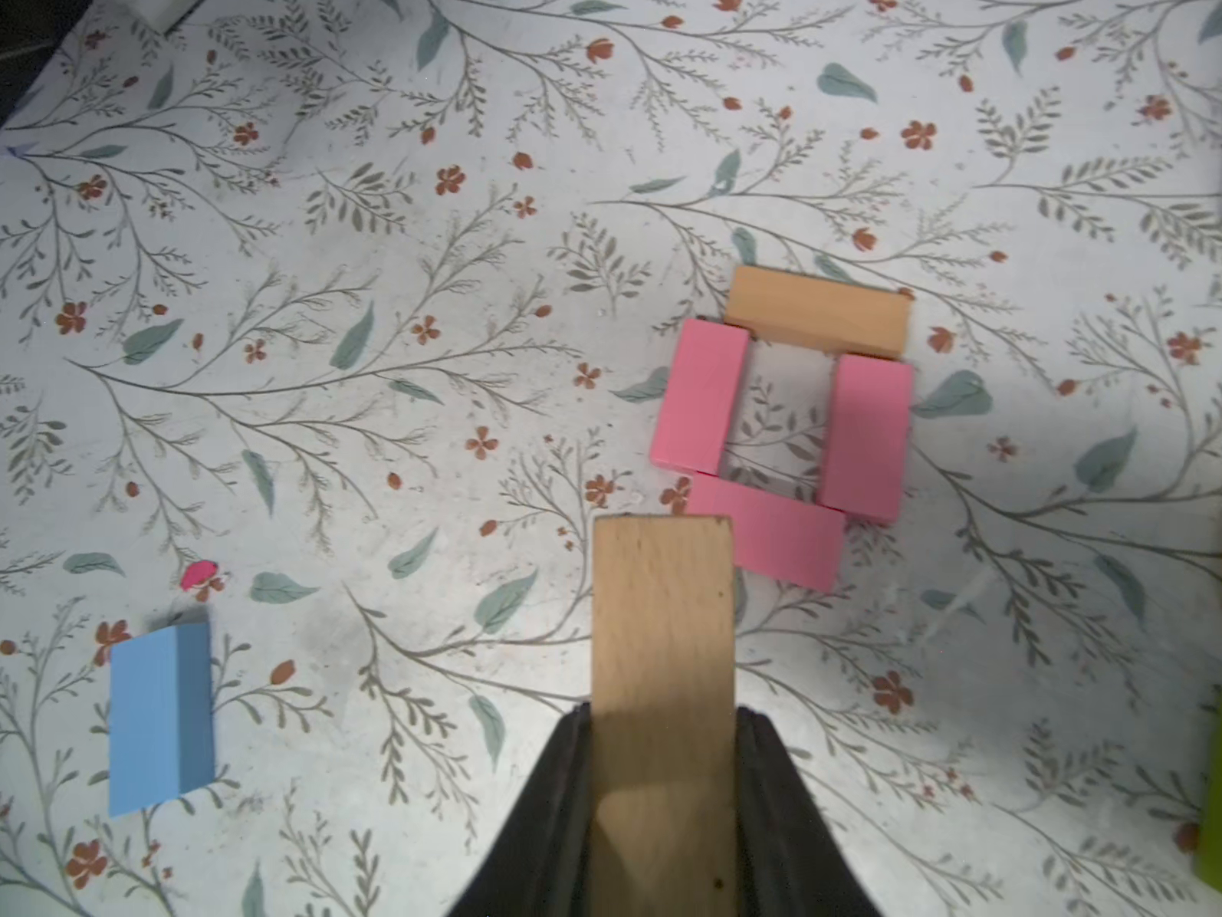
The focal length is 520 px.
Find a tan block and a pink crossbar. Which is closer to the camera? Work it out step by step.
Tan block: at (803, 311), depth ~ 21.9 cm
Pink crossbar: at (787, 535), depth ~ 19.7 cm
Depths: 19.7 < 21.9
Closer: pink crossbar
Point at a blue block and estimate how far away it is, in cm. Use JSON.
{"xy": [159, 662], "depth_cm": 20.6}
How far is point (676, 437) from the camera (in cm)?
21.1
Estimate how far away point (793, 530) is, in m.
0.197
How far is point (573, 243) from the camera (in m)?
0.253
